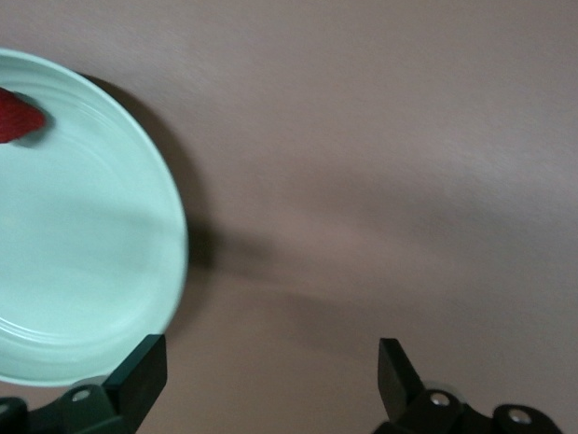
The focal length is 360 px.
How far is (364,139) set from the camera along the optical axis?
0.699 ft

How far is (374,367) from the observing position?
24.7cm

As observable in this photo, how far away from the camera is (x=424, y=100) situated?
207 mm

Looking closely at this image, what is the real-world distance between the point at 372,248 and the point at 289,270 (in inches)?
2.15

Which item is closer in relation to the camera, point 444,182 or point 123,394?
point 123,394

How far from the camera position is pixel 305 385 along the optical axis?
0.825ft

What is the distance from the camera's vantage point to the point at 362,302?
236mm

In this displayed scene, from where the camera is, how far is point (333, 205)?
0.730 ft

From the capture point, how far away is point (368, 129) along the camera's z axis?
21.2 centimetres

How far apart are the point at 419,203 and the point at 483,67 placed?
3.29 inches

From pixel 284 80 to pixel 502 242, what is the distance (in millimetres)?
167

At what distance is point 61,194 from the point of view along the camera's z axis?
224 millimetres

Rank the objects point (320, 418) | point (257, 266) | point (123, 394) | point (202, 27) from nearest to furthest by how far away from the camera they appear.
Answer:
point (123, 394) < point (202, 27) < point (257, 266) < point (320, 418)

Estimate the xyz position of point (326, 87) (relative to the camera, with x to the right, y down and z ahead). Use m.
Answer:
(0.022, -0.074, 0.207)

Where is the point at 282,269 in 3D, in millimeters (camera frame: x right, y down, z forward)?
(-4, 34, 233)

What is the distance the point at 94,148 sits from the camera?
21.6cm

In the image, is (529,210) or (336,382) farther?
(336,382)

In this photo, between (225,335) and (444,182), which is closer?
(444,182)

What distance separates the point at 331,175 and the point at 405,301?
0.10m

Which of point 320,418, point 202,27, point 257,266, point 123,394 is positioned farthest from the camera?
point 320,418

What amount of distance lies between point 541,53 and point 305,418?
0.28m

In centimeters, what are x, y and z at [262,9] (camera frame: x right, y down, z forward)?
(-1.5, -11.4, 20.0)

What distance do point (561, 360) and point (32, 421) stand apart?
29.7 centimetres
